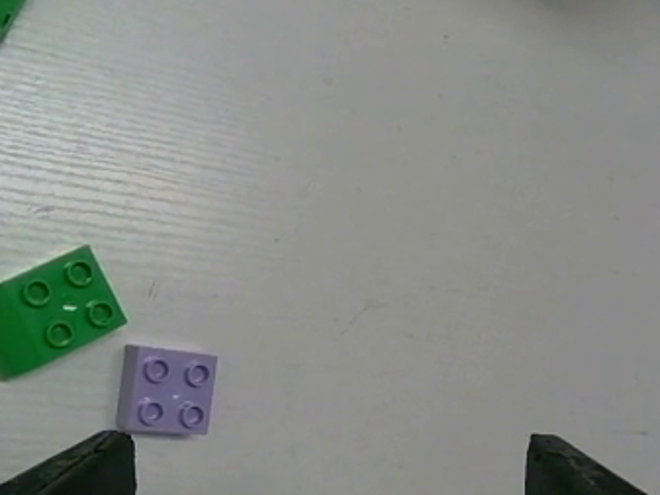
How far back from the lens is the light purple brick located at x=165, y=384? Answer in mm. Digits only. 290
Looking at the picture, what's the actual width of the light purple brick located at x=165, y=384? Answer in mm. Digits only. 34
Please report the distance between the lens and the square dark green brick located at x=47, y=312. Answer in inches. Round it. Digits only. 11
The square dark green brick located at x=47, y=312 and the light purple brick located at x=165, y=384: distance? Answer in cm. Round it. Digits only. 5
